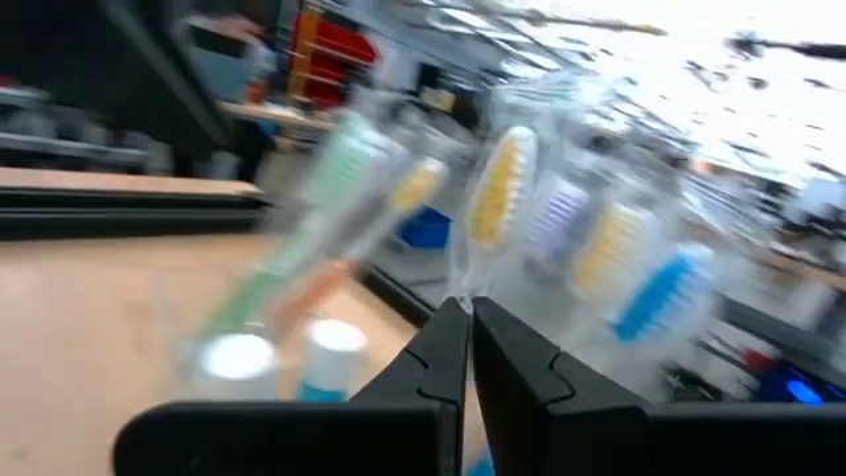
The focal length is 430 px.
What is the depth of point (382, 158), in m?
0.208
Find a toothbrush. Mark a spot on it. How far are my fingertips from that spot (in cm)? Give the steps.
Where the fingertips would meet: at (466, 313), depth ~ 10.9 cm
Toothbrush: at (415, 191), depth ~ 20.3 cm
Ahead = object depth - fingertip depth = 20.3 - 10.9 = 9.4 cm
Right of the fingertips ~ -1.5 cm
Down from the fingertips ~ -4.2 cm
Total distance = sqrt(ahead**2 + right**2 + down**2) = sqrt(9.4**2 + (-1.5)**2 + (-4.2)**2) = 10.4 cm
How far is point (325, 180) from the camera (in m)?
0.212
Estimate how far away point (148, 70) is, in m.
0.160
